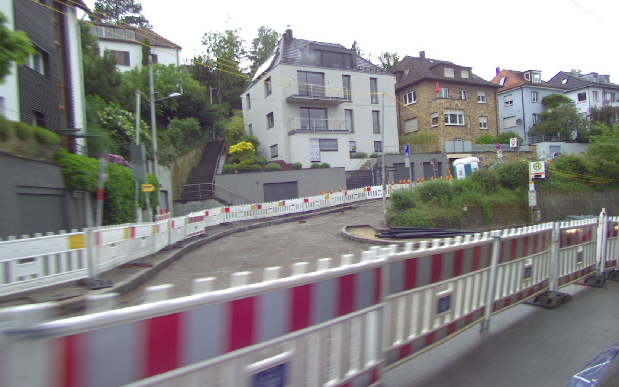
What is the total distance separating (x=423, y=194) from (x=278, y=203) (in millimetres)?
9751

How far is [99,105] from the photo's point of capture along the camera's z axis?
2214 centimetres

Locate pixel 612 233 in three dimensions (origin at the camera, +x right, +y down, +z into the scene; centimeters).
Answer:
(545, 70, 697)

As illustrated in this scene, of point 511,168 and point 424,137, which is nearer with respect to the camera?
point 511,168

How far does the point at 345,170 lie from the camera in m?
30.0

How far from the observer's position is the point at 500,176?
862 inches

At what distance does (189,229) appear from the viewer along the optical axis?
1604 centimetres

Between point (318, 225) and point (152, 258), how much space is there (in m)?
11.2

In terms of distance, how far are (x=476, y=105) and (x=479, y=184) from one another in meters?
27.4

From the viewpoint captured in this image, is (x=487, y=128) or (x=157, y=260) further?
(x=487, y=128)

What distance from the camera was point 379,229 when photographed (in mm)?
16993

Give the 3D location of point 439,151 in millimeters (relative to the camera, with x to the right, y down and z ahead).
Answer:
(12155, -3783, 35281)

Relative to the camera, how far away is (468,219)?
62.6ft

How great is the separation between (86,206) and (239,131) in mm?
23281

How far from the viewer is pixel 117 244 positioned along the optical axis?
8603mm

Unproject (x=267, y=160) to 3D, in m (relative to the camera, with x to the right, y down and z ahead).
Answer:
(-3.64, -2.68, 31.30)

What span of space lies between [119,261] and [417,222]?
12504mm

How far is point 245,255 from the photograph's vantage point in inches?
504

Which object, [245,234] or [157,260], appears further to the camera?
[245,234]

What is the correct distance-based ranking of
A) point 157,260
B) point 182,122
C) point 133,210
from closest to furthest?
point 157,260 → point 133,210 → point 182,122

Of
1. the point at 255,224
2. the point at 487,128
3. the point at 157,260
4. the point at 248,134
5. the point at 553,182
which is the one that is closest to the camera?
the point at 157,260

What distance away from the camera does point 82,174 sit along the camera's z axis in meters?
10.2

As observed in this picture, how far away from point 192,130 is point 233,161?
27.9ft
